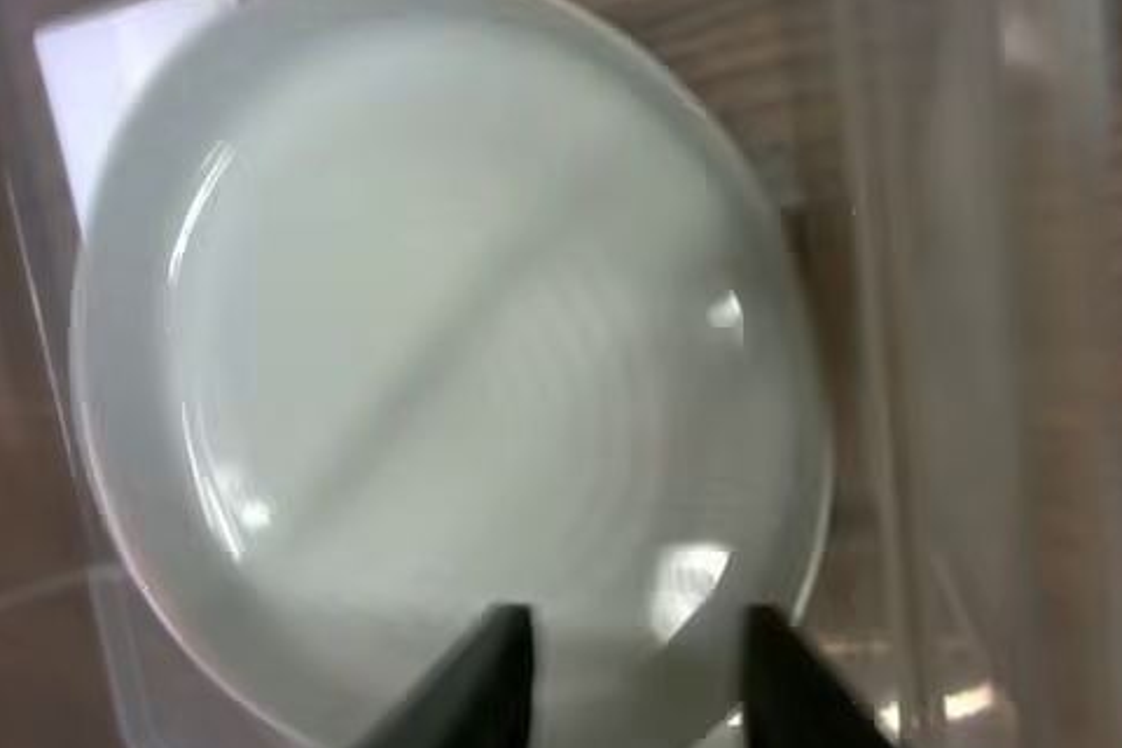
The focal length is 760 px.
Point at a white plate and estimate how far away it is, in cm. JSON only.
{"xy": [447, 375], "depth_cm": 19.5}
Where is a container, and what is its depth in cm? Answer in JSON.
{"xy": [898, 71], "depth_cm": 17.2}
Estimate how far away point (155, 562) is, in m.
0.209
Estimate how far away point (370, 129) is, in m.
0.182
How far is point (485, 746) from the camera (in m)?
0.071
